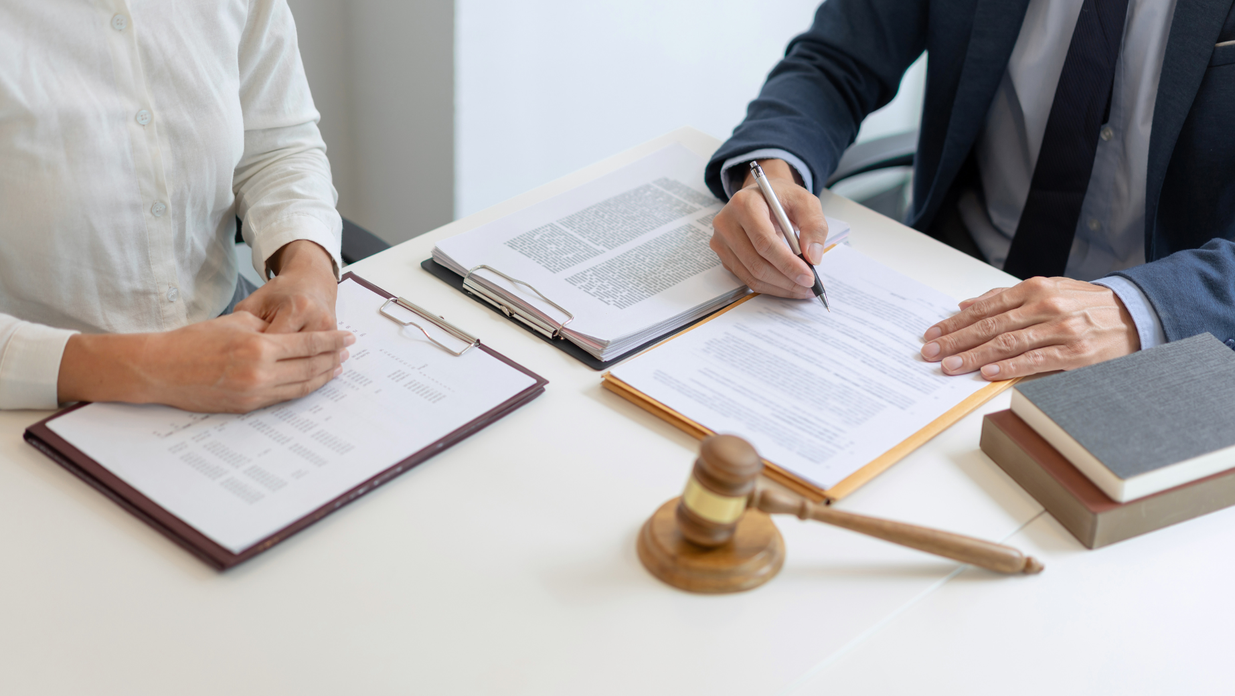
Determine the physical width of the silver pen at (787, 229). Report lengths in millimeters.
about 10 mm
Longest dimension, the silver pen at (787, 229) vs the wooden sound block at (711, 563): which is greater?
the silver pen
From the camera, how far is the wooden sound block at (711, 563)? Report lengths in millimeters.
about 791 mm
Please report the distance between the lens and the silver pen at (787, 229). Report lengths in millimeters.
about 1059 mm
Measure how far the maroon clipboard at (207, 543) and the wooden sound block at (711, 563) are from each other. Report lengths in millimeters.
about 323 mm
